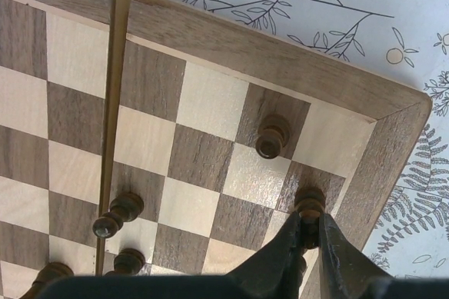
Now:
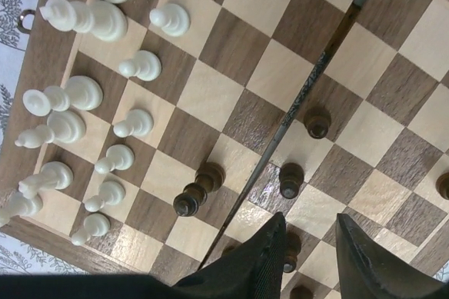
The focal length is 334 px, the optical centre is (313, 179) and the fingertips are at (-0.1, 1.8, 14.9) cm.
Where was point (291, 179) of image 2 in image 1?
[121, 268]
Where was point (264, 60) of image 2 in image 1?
[52, 161]
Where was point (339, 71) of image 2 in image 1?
[128, 156]
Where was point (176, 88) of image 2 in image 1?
out of view
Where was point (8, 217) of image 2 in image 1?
out of view
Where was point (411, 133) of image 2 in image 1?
[230, 197]
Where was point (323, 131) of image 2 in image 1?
[131, 213]
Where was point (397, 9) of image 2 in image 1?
[154, 81]
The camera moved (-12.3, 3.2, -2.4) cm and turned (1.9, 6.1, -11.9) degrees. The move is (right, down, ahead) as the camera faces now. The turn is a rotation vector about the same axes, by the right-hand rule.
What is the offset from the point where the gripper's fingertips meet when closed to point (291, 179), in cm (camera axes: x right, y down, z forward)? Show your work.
In image 1: (121, 268)
Lens distortion: small
With the camera's turn undone = (121, 268) rotated by (-1.9, -6.1, 11.9) degrees = (52, 238)
Disparity in x = 52 - 291 = -239 px
Pixels from centre = 52 - 313 = -261 px
Depth = (focal length * move right - pixels from centre * move ahead) / disparity = (334 * (-12.3) - (-261) * (-2.4)) / (-239) = (-4108.2 - 626.4) / (-239) = -4734.6 / (-239) = 19.8 cm
Right of the camera = (x - centre x) * depth / focal length = (291 - 313) * 19.8 / 334 = -1.3 cm
Down from the camera = (y - centre y) * depth / focal length = (179 - 179) * 19.8 / 334 = 0.0 cm
From the fingertips = (right, down, depth) - fingertips = (-1.3, 0.0, 19.8) - (-0.1, 1.8, 14.9) = (-1.2, -1.8, 4.9) cm
Between the fingers? no
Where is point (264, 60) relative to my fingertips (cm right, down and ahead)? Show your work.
In image 1: (52, 161)
Lens distortion: small
With the camera's turn undone = (52, 161) rotated by (-1.9, -6.1, 11.9) degrees = (0, 109)
Disparity in x = 0 - 264 = -264 px
Pixels from centre = 0 - 313 = -313 px
Depth = (focal length * move right - pixels from centre * move ahead) / disparity = (334 * (-12.3) - (-313) * (-2.4)) / (-264) = (-4108.2 - 751.2) / (-264) = -4859.4 / (-264) = 18.4 cm
Right of the camera = (x - centre x) * depth / focal length = (264 - 313) * 18.4 / 334 = -2.7 cm
Down from the camera = (y - centre y) * depth / focal length = (60 - 179) * 18.4 / 334 = -6.6 cm
From the fingertips = (right, down, depth) - fingertips = (-2.7, -6.6, 18.4) - (-0.1, 1.8, 14.9) = (-2.6, -8.4, 3.5) cm
Between the fingers? no
